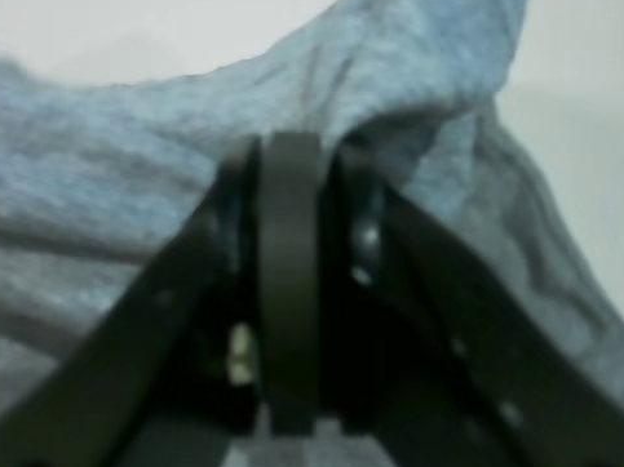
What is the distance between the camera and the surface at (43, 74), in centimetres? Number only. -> 20
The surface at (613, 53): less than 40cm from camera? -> Yep.
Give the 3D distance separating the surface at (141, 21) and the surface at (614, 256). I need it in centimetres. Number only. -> 16
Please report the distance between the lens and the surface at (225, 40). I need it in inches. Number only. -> 8
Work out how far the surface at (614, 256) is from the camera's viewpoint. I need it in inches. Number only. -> 8
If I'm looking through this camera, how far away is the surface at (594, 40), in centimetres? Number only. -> 22
